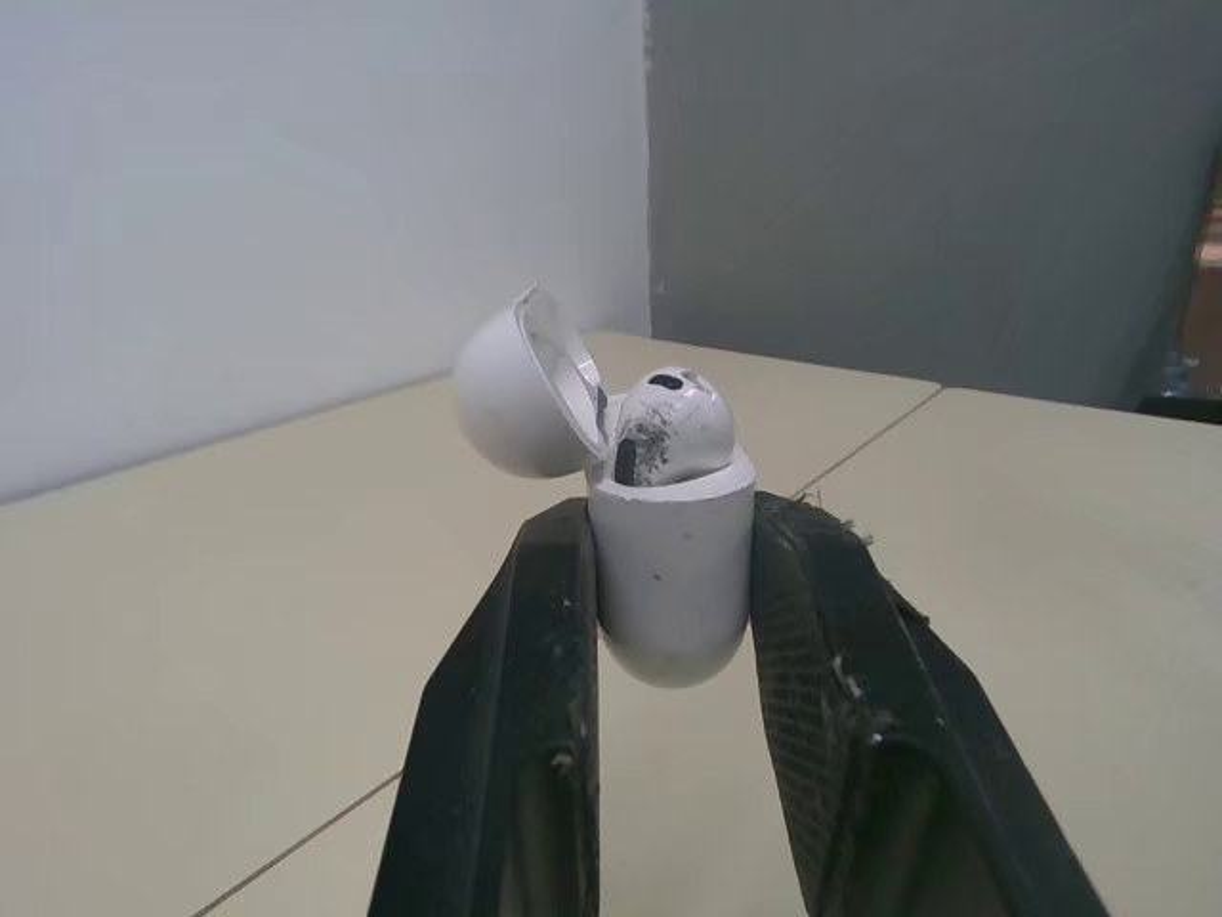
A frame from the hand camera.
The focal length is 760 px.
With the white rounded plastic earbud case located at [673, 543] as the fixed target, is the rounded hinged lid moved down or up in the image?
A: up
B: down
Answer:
B
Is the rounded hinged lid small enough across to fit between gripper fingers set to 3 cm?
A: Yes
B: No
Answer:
A
